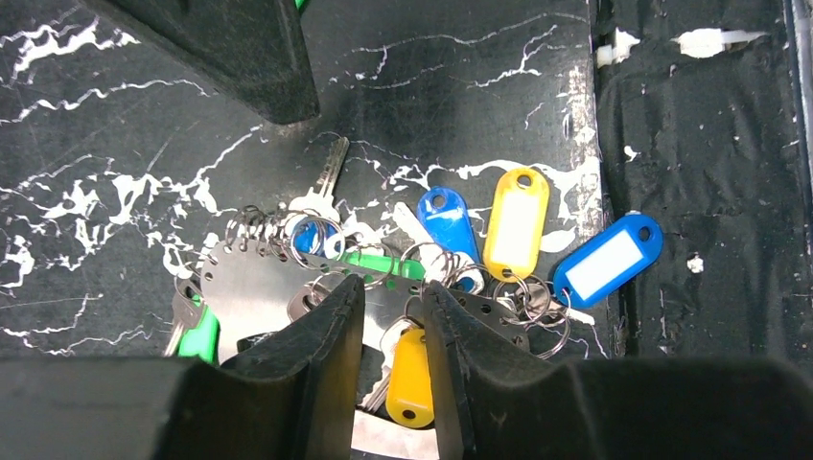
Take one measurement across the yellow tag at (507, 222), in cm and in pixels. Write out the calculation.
Physical span: about 2.2 cm
Endpoints: (489, 219), (542, 229)
Span in the image = sqrt((542 - 489)^2 + (229 - 219)^2) = 54 px
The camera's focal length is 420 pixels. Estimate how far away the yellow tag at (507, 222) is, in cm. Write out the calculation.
Distance = focal length * physical span / span in the image = 420 * 2.2 / 54 = 17.1 cm
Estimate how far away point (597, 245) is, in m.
0.166
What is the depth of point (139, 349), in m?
0.218
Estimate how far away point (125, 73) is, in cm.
23.3
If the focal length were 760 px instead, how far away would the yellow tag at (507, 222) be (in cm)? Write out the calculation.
Distance = focal length * physical span / span in the image = 760 * 2.2 / 54 = 31.0 cm
